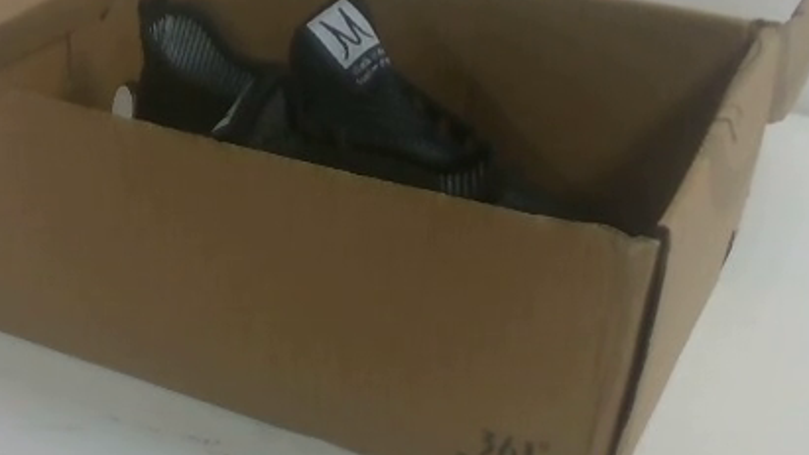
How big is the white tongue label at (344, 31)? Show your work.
Real size ≈ 2.7 cm
Edges: (327, 10), (364, 56)
Apparent size = sqrt((364 - 327)^2 + (56 - 10)^2) = 59 px
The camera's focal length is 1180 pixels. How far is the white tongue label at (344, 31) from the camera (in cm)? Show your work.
Depth = focal length * real size / apparent size = 1180 * 2.7 / 59 = 54.0 cm
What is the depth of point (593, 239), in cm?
37.4
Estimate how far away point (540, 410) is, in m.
0.420
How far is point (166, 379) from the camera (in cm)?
50.5
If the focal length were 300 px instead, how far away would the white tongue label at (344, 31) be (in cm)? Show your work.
Depth = focal length * real size / apparent size = 300 * 2.7 / 59 = 13.7 cm
